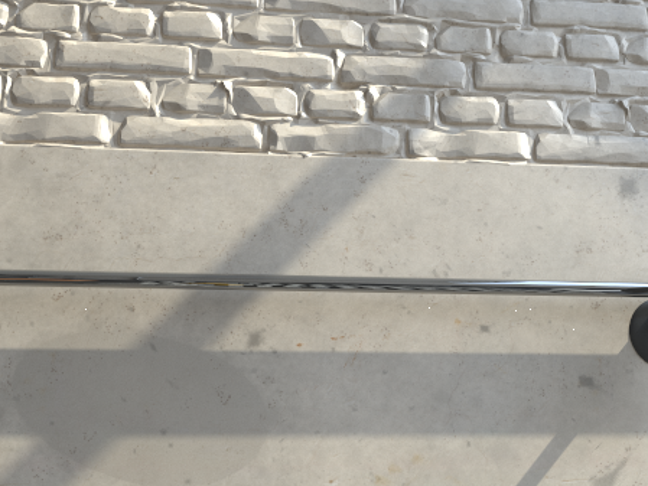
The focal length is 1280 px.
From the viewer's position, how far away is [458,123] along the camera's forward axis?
2.54m

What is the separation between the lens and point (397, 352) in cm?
237

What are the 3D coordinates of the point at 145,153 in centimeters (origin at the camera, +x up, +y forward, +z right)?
(17, 246, -33)

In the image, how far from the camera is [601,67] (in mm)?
2614

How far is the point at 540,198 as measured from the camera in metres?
2.50

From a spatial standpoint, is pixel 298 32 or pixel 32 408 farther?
pixel 298 32

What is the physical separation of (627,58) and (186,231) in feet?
3.22

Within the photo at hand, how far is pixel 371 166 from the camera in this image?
97.9 inches

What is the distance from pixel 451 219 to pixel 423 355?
278 millimetres

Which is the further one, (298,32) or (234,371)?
(298,32)

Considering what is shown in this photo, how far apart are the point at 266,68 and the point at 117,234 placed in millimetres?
442

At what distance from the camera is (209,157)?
2467 mm

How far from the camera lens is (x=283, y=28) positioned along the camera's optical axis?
2576 mm

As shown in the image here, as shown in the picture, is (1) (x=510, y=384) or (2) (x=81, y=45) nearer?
(1) (x=510, y=384)

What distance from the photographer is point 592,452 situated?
7.64ft

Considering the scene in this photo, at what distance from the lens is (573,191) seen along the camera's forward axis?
2.51 m

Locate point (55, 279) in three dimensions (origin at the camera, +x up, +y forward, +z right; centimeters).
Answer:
(-6, 231, -47)

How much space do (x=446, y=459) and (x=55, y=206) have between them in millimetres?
852

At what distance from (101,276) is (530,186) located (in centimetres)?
84

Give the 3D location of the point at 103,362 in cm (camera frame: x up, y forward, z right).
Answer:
(-21, 232, -39)

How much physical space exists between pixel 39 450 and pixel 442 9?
46.0 inches
